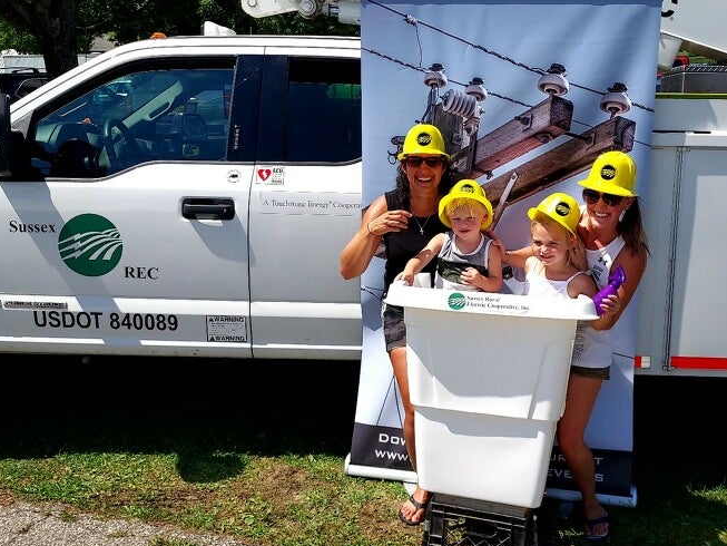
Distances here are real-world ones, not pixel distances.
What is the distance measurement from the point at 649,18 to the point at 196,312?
2.40 m

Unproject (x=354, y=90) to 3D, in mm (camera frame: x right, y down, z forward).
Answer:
(-42, -882, 4172)

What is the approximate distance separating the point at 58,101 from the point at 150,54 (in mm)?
496

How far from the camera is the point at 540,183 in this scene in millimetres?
3721

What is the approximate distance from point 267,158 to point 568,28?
1.49m

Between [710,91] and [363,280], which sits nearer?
[363,280]

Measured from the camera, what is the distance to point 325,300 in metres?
4.04

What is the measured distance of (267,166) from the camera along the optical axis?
4.05 metres

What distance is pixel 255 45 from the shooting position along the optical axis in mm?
4221

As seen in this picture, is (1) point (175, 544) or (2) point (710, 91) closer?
(1) point (175, 544)

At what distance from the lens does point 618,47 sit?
3580 mm

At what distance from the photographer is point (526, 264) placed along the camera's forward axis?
3.47 m

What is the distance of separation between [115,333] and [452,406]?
1829 millimetres

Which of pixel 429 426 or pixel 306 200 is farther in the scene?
pixel 306 200

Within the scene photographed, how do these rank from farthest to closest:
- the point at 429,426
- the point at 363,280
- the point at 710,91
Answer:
1. the point at 710,91
2. the point at 363,280
3. the point at 429,426

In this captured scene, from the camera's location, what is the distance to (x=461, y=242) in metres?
3.36

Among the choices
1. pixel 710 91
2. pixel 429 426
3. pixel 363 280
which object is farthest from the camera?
pixel 710 91

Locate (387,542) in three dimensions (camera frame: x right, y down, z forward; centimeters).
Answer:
(10, 111, 361)

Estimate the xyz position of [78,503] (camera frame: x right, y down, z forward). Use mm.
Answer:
(-1271, 1027, 3965)

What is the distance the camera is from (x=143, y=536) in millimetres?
3690

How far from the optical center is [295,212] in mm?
3969

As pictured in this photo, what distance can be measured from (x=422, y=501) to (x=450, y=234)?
1185 millimetres

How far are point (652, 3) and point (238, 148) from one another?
77.1 inches
